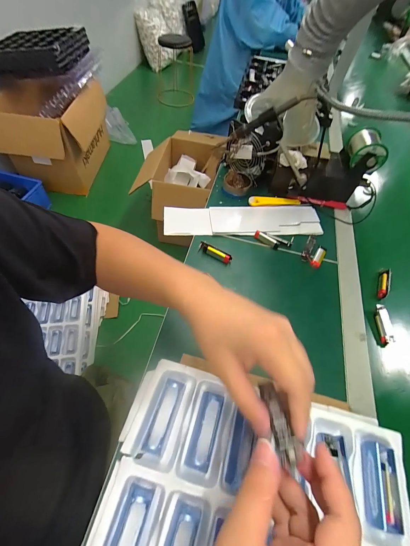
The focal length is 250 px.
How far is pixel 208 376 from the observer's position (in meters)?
0.32

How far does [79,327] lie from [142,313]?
0.35 meters

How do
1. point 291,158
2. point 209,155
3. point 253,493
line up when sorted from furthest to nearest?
point 209,155 > point 291,158 > point 253,493

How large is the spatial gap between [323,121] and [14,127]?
4.911 feet

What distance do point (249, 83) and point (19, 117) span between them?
3.810 feet

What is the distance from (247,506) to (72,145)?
1683mm

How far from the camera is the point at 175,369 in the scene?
33.0 cm

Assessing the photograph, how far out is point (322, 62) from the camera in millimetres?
458

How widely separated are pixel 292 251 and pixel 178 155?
1.19 metres

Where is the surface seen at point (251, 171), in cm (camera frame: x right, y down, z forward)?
(11.6, -25.3, 63.4)

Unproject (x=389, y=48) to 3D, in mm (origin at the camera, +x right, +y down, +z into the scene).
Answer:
(1157, -1410, 1593)

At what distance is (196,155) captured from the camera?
4.684ft

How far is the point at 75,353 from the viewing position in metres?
0.86

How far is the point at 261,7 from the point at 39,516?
183.5 cm

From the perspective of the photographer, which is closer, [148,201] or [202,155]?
[202,155]

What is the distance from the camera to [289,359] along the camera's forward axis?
0.20m

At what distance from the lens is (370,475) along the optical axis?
29.1cm

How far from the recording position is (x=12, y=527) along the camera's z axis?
0.25 metres

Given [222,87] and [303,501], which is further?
[222,87]

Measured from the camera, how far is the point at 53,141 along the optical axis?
4.546 feet

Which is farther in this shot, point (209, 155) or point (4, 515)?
point (209, 155)

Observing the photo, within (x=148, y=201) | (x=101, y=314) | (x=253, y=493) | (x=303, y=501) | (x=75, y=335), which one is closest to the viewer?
(x=253, y=493)

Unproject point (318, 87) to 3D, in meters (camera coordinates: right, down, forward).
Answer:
(0.223, -0.365, 0.501)
